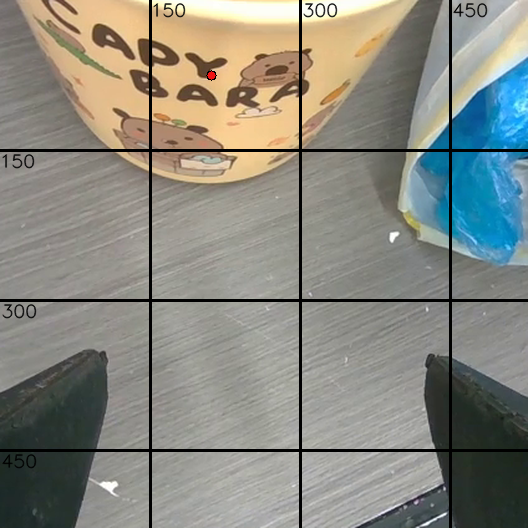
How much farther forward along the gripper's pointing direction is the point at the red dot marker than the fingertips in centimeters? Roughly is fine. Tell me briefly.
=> 13 centimeters in the pointing direction.
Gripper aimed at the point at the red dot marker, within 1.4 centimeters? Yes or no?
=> no
